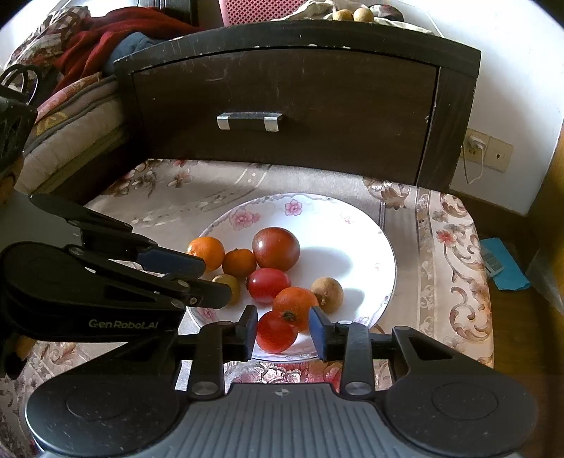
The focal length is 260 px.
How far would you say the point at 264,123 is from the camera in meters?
0.306

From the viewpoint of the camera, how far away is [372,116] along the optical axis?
269 mm

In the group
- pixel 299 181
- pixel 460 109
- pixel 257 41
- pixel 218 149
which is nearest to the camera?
pixel 460 109

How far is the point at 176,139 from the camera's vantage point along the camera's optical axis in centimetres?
39.0

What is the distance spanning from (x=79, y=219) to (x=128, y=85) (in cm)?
36.7

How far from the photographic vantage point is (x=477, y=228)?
663mm

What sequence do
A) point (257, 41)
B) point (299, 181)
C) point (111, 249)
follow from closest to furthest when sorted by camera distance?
point (111, 249) → point (257, 41) → point (299, 181)

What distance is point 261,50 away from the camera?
9.90 inches

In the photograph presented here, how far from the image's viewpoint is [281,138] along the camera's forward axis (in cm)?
33.1

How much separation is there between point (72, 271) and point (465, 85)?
1.181ft

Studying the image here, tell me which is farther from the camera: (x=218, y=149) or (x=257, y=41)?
(x=218, y=149)

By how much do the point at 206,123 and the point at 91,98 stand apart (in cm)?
25.5

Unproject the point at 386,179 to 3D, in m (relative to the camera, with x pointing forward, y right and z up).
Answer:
(0.317, 0.136, 0.091)

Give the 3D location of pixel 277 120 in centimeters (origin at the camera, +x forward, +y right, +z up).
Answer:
(29.9, -0.7, 16.0)

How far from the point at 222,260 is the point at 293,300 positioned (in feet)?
0.245

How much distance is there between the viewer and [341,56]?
0.751 ft

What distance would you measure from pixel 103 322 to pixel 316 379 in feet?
0.500

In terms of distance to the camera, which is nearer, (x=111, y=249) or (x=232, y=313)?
(x=111, y=249)

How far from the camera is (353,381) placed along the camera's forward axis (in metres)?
0.060

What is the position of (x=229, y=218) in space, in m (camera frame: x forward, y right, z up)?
(0.269, -0.056, 0.031)

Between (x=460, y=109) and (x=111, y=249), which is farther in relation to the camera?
(x=460, y=109)

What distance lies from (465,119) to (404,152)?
0.306ft

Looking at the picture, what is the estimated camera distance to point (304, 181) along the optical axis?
1.109 feet
